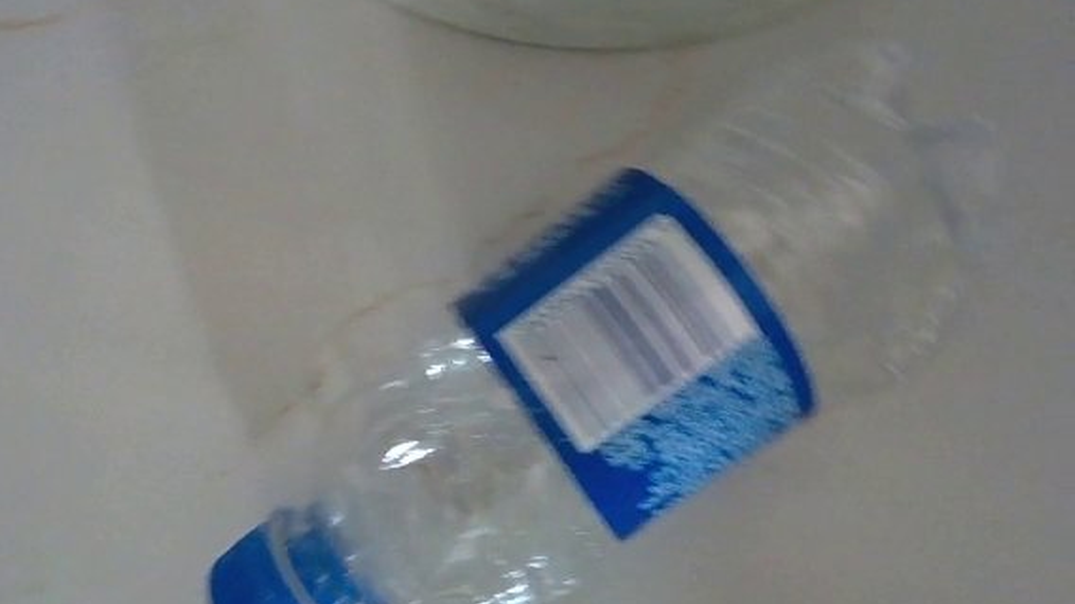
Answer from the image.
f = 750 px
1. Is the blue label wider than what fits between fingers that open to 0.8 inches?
Yes.
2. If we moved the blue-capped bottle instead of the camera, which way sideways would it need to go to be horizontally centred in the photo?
Left.
